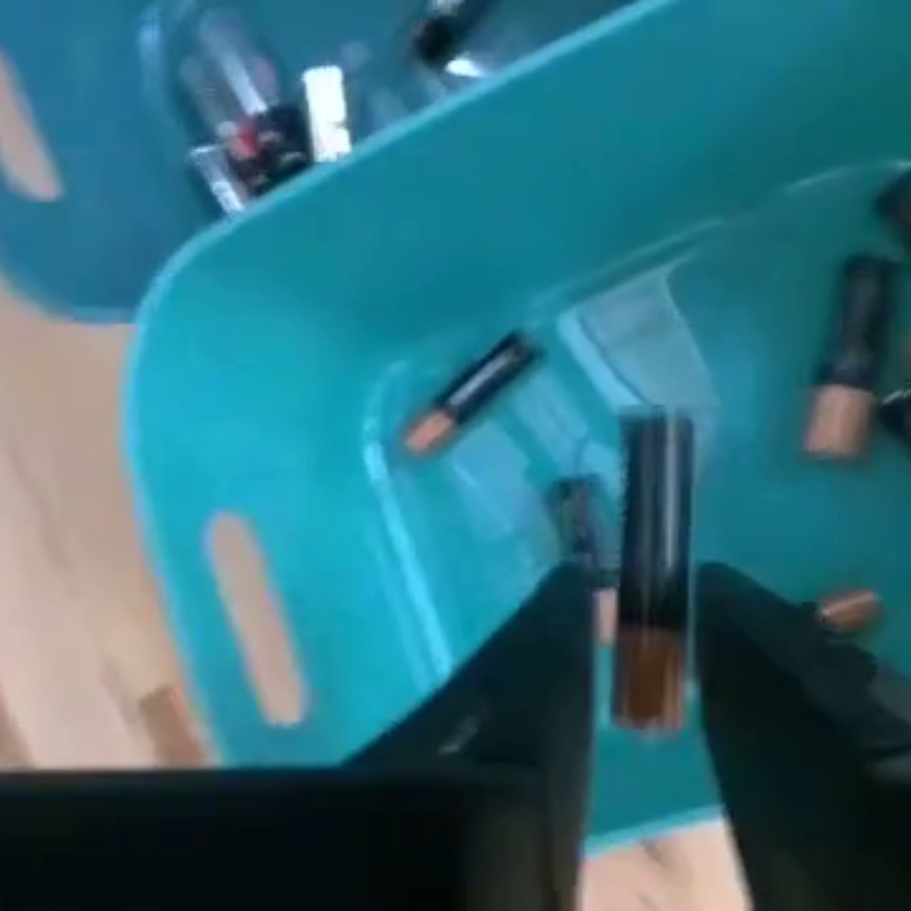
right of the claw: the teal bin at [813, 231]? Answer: yes
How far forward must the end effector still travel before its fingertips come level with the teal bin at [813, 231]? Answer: 0.118 meters
